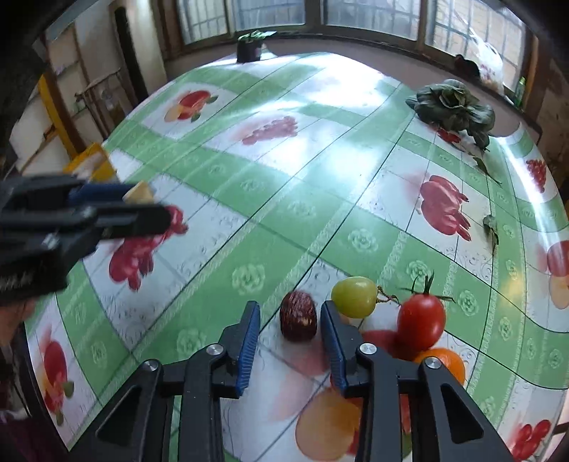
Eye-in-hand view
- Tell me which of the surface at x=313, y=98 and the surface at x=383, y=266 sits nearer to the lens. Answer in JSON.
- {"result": "surface at x=383, y=266"}
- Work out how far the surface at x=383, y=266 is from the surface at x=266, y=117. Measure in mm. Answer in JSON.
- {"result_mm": 254}
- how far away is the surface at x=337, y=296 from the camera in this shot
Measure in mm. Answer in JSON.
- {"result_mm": 116}
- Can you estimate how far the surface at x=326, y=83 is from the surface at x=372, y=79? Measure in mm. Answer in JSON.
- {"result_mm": 122}
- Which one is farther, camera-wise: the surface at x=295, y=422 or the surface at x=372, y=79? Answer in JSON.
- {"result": "surface at x=372, y=79"}
